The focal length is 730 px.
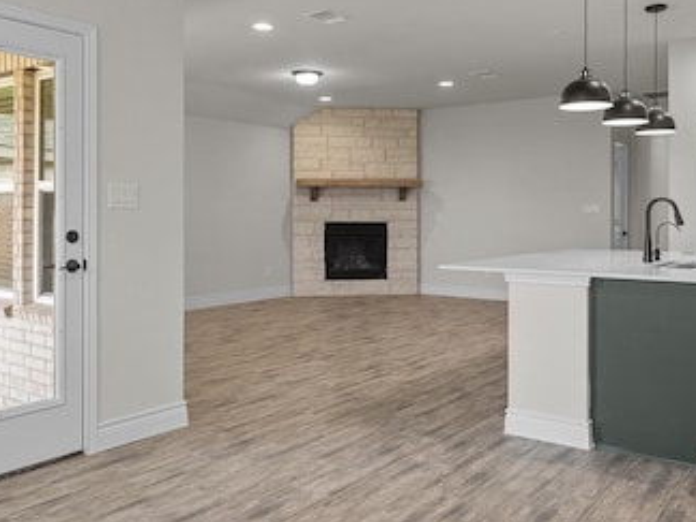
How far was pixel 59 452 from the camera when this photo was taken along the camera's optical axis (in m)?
3.53

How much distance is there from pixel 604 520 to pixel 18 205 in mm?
2844

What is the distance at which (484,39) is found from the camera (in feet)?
20.8

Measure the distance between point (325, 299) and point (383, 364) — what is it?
13.9 ft

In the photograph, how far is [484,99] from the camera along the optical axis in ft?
31.5

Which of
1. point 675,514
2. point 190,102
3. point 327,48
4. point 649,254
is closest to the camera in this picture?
point 675,514

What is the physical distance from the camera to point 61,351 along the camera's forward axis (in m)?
3.50

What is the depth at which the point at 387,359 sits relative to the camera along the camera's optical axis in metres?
5.93

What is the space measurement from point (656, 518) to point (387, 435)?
1.45m

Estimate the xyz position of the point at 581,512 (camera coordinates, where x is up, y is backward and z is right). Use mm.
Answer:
(-988, -2956, 925)

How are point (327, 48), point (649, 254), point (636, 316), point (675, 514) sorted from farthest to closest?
point (327, 48) → point (649, 254) → point (636, 316) → point (675, 514)

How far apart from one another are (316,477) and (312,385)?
1.75m

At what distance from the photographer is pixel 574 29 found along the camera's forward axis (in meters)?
5.90

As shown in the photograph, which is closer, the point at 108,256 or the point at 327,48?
the point at 108,256

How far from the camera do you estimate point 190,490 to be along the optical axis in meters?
3.20

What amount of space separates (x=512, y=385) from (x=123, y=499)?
202 centimetres

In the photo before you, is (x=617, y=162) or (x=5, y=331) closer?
(x=5, y=331)

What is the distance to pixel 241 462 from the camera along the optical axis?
139 inches

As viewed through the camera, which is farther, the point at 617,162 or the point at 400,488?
the point at 617,162

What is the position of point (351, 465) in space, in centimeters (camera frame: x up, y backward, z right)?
(-95, -350, 2)

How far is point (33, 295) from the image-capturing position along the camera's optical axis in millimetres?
3432

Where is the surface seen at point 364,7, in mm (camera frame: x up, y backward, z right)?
(1902, -5344, 122)

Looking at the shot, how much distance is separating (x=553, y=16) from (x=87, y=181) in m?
3.80
